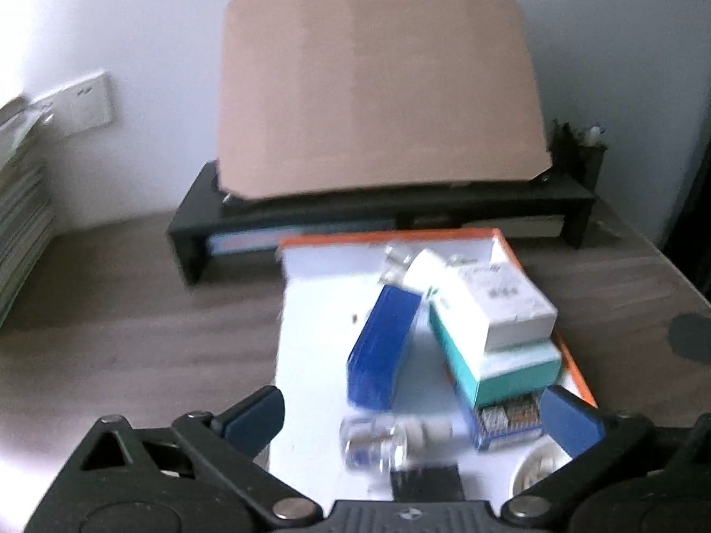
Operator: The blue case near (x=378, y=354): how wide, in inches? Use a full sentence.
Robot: The blue case near (x=378, y=354) has a width of 1.4 in.
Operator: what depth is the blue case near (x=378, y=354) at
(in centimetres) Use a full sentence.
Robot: The blue case near (x=378, y=354) has a depth from the camera of 26.7 cm.
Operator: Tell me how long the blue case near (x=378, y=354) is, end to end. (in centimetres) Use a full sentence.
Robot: The estimated length of the blue case near (x=378, y=354) is 9.6 cm.
